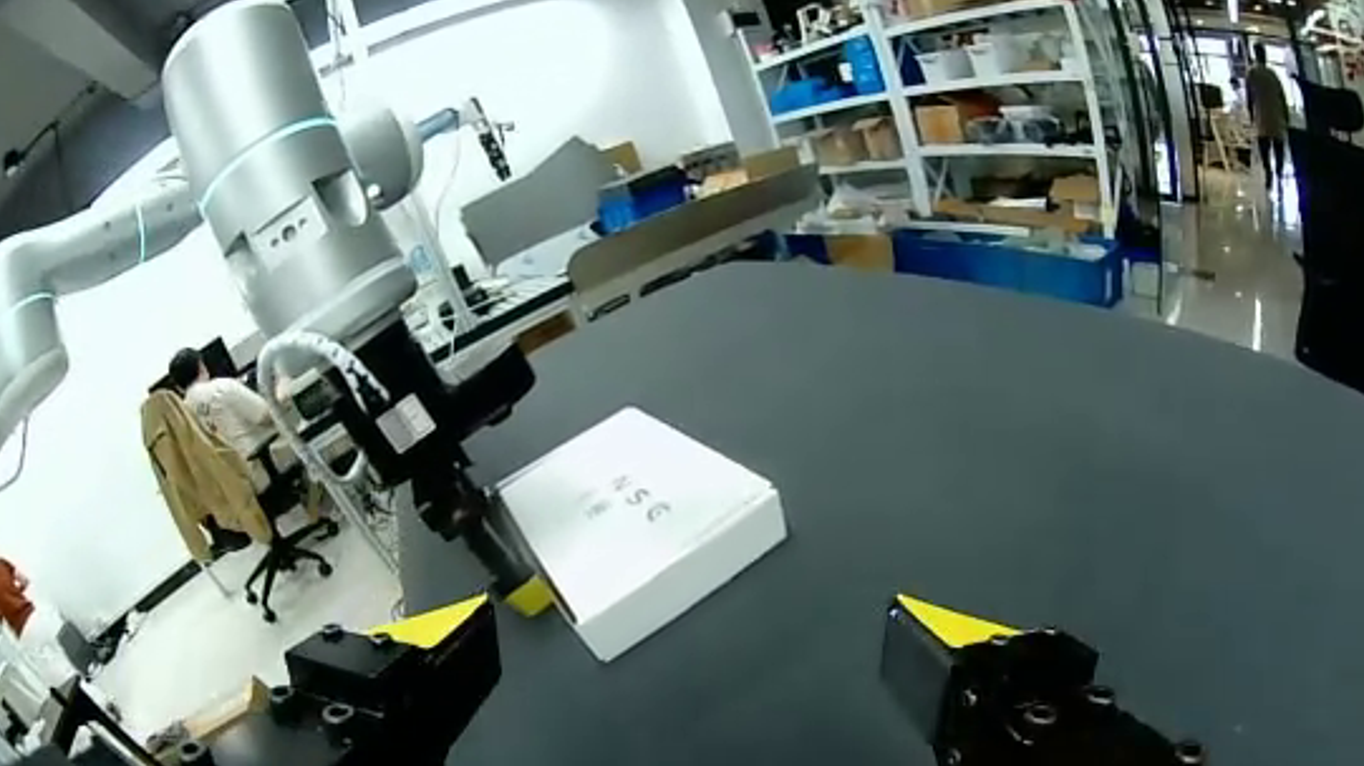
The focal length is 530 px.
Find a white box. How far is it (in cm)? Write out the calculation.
Pixel: (636, 522)
Endpoints: (547, 576), (731, 461)
Span in pixels = √((731 − 547)² + (576 − 461)²) = 217 px
True span ≈ 13.6 cm
Distance = focal length × true span / span in pixels = 530 × 13.6 / 217 = 33.2 cm
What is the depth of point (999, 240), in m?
2.12
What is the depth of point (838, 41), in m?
2.49
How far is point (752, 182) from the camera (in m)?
2.16
